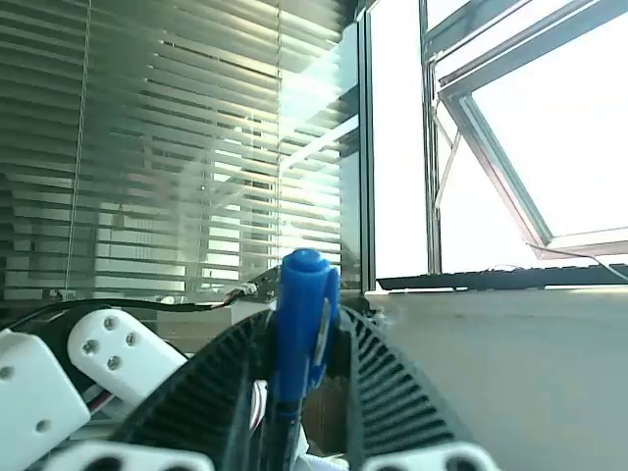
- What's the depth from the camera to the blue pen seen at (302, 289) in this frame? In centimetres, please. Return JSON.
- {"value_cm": 11.4}
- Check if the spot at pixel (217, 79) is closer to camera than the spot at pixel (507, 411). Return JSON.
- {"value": false}
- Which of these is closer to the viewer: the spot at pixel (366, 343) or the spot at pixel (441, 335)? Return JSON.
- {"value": "spot at pixel (366, 343)"}
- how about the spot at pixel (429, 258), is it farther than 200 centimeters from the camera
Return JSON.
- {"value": false}
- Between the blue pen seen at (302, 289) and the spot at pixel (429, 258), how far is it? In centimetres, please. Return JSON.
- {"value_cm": 82.5}
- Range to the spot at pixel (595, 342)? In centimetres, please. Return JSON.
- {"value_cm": 50.0}
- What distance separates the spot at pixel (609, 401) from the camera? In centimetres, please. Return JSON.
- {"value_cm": 48.8}
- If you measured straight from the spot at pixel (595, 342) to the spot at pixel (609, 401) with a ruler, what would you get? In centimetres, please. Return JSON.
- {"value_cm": 6.4}
